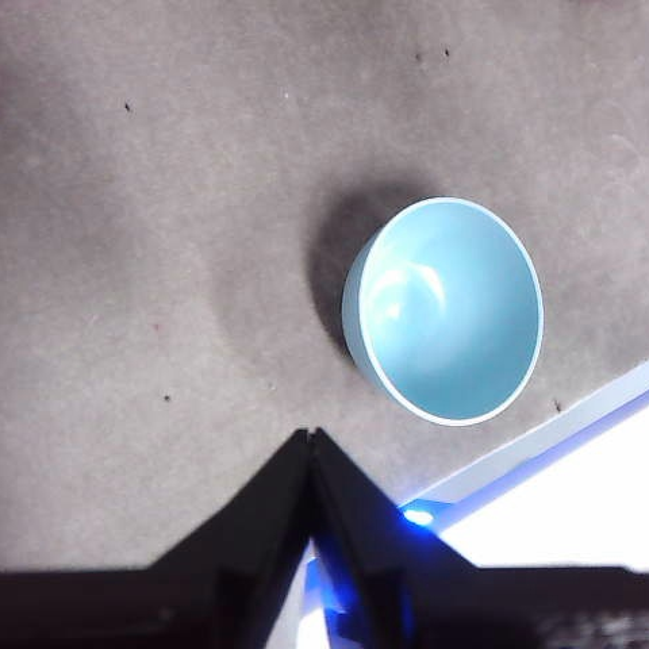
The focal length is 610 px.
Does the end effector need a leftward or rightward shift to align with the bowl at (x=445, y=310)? right
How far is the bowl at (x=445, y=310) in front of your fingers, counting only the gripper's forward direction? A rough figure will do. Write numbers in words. twenty-five centimetres
